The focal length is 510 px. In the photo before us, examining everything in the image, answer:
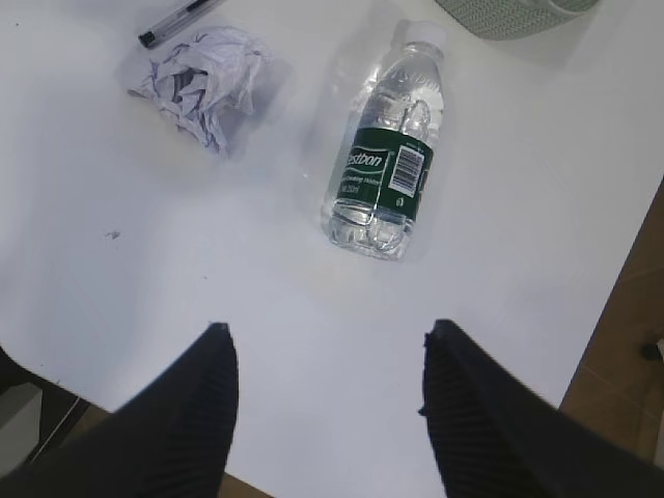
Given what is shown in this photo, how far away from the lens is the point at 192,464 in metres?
0.084

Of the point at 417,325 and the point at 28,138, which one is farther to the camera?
the point at 417,325

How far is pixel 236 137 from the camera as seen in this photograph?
1.215ft

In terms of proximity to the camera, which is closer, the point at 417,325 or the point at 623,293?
the point at 417,325

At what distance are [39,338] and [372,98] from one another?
0.274 meters

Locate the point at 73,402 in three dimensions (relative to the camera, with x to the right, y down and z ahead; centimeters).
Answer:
(-46.7, 30.8, 92.0)

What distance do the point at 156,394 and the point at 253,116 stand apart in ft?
1.026

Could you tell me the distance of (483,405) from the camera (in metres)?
0.082

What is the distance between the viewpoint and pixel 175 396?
0.084 m

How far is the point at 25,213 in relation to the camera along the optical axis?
1.062 feet

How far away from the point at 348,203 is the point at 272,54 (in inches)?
5.14

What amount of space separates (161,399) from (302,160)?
31.4cm

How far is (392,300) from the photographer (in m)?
0.405

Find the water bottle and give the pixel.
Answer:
(389, 171)

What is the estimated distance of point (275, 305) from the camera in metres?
0.374

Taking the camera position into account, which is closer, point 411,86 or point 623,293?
point 411,86

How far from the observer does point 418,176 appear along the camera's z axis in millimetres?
354

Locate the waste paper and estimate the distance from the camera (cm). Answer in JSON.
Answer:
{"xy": [202, 73], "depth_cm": 31.7}

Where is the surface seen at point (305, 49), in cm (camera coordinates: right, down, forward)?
(-2.2, -13.9, 39.2)
